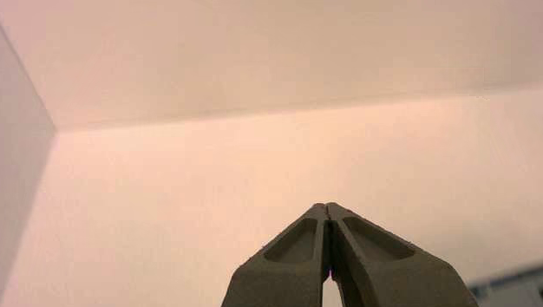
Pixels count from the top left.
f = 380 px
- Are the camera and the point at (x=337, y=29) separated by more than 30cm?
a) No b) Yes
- b)
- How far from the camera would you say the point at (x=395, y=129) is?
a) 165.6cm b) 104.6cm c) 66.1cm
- c)
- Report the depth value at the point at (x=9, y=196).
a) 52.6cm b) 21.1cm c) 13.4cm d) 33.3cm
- a)
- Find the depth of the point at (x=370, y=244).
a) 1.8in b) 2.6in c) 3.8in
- c)
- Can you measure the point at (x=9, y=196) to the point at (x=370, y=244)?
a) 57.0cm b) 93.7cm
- a)
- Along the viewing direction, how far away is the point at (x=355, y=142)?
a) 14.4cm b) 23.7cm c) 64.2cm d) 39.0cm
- c)
